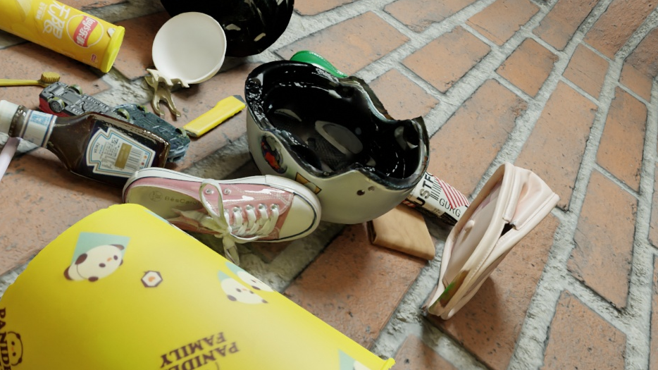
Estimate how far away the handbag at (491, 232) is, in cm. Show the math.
Edge pixels: (542, 179), (423, 308)
True size across the line of sight: about 23.9 cm
Size in the image = sqrt((542 - 423)^2 + (308 - 179)^2) = 176 px
Focal length: about 650 px
Distance = focal length * true size / size in the image = 650 * 23.9 / 176 = 88.3 cm
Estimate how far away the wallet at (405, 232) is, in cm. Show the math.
Edge pixels: (366, 224), (434, 243)
True size across the line of sight: about 10.7 cm
Size in the image = sqrt((434 - 366)^2 + (243 - 224)^2) = 71 px
Distance = focal length * true size / size in the image = 650 * 10.7 / 71 = 98.0 cm
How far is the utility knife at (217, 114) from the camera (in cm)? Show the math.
Edge pixels: (186, 134), (242, 98)
True size across the line of sight: about 9.9 cm
Size in the image = sqrt((242 - 186)^2 + (134 - 98)^2) = 67 px
Distance = focal length * true size / size in the image = 650 * 9.9 / 67 = 96.0 cm
